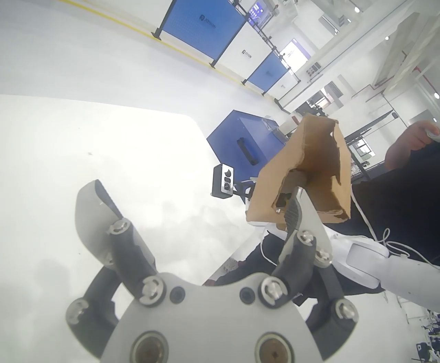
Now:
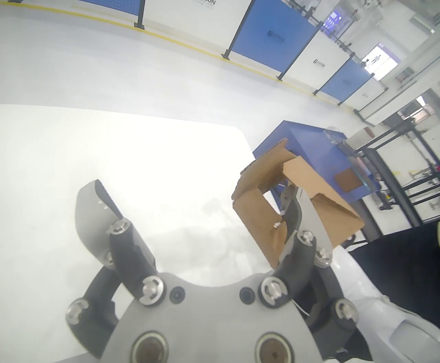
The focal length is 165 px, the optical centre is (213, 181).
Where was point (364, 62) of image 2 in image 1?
[282, 55]
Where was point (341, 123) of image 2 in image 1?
[266, 111]
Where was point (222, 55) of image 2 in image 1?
[153, 33]
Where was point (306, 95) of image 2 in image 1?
[236, 83]
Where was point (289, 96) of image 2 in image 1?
[222, 84]
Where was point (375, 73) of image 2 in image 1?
[291, 67]
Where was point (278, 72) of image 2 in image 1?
[211, 59]
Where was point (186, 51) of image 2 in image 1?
[109, 24]
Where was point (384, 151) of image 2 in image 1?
hidden
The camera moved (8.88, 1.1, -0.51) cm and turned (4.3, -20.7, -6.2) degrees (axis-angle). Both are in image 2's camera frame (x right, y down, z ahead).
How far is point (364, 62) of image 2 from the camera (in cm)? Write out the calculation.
Match in image 1: (282, 55)
Lens distortion: too large to triangulate
Depth by eye ≈ 360.9 cm
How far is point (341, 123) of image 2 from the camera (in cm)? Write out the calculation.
Match in image 1: (266, 111)
Lens distortion: too large to triangulate
Depth by eye ≈ 403.9 cm
